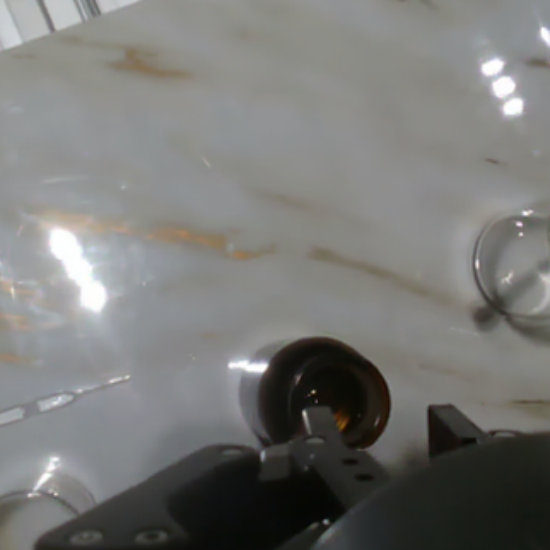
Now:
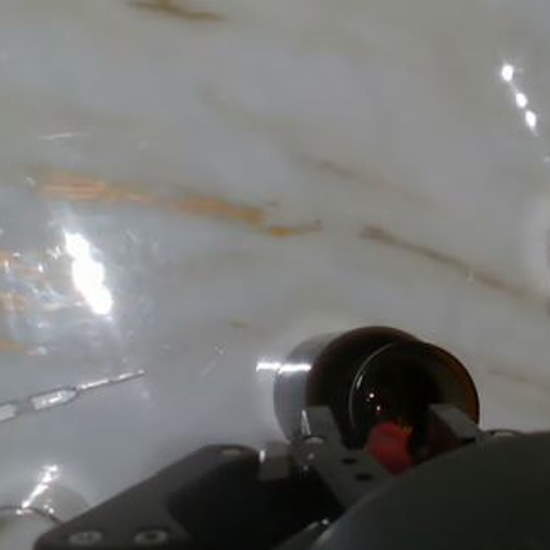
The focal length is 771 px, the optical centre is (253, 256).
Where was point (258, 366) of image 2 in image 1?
[227, 369]
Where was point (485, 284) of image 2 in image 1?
[416, 294]
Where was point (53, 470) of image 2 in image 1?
[56, 460]
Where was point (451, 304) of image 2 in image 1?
[388, 312]
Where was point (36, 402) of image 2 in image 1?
[41, 405]
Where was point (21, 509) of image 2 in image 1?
[31, 493]
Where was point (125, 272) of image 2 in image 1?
[112, 294]
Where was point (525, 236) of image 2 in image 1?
[450, 252]
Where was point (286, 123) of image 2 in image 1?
[244, 163]
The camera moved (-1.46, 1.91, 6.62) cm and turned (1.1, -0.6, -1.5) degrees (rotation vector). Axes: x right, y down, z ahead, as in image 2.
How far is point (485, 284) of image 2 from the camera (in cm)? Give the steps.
In image 1: (416, 294)
Lens distortion: small
Without the rotation = (416, 294) rotated by (-1.1, 0.6, 1.5) degrees = (423, 313)
Shift in x = 423 - 485 = -62 px
Pixels from centre = 423 - 253 = 170 px
Depth = (focal length * move right - pixels from centre * move ahead) / shift = (771 * (-1.46) - 170 * 6.62) / (-62) = (-1125.66 - 1125.4) / (-62) = -2251.06 / (-62) = 36.3 cm
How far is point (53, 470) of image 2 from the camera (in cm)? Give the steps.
In image 1: (56, 460)
Lens distortion: small
Without the rotation = (56, 460) rotated by (-1.1, 0.6, 1.5) degrees = (58, 470)
Shift in x = 58 - 53 = 5 px, too small to triangulate
Estimated depth: about 32.3 cm
